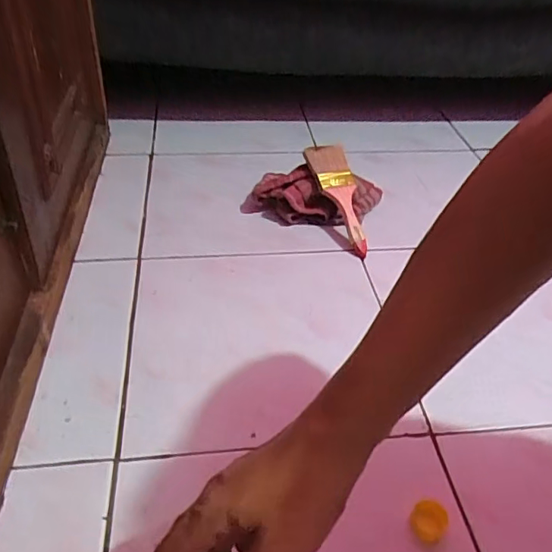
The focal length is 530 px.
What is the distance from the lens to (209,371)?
557 mm

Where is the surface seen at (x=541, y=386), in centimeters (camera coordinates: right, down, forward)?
(28.6, 11.9, 56.8)

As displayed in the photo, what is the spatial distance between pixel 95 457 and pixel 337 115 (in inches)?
33.24

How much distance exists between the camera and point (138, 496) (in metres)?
0.458

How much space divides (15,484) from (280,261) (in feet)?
1.334

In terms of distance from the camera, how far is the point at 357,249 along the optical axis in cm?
72.1

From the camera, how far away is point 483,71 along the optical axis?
3.137ft

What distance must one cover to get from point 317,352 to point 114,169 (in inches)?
21.63

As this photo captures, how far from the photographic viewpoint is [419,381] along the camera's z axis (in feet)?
1.024

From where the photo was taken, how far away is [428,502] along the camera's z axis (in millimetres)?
450

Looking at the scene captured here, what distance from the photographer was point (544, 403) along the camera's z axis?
1.812ft

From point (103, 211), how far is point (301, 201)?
0.304 metres

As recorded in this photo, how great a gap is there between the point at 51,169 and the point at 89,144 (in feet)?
0.853

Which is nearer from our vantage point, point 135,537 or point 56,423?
point 135,537

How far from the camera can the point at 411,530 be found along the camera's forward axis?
43.8 centimetres

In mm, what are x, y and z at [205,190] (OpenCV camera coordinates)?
(-115, -140, 869)

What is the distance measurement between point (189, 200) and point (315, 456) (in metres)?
0.627

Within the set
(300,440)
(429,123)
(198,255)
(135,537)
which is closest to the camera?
(300,440)

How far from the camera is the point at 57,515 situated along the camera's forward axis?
1.457ft

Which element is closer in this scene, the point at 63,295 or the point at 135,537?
the point at 135,537

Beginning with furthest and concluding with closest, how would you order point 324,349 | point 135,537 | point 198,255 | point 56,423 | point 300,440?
point 198,255 → point 324,349 → point 56,423 → point 135,537 → point 300,440

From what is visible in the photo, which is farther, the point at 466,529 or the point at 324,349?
the point at 324,349

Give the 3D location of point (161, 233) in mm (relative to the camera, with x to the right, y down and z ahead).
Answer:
(-170, -63, 783)
